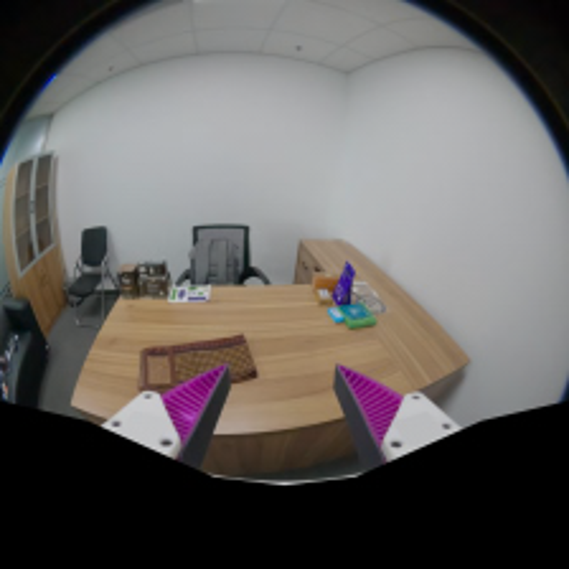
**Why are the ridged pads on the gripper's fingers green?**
The ridged pads on the gripper's fingers are actually magenta, not green.

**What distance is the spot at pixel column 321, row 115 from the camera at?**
It's 5.5 ft away.

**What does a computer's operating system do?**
It manages the computer's hardware and lets other programs run on it.

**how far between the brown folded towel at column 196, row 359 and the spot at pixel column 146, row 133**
Estimated: 6.5 ft.

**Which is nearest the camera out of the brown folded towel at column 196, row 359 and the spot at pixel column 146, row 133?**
It's the brown folded towel at column 196, row 359.

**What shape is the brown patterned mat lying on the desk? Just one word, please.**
Rectangular

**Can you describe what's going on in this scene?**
A gripper with two fingers is held in front of a large wooden desk in an office with plain white walls. A brown patterned cloth or mat lies on the desk, with a few colorful items toward the right side. Behind the desk is a chair with a grey backpack on it, and a tall wooden cabinet stands off to the left.

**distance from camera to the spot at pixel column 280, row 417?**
1.7 ft, roughly.

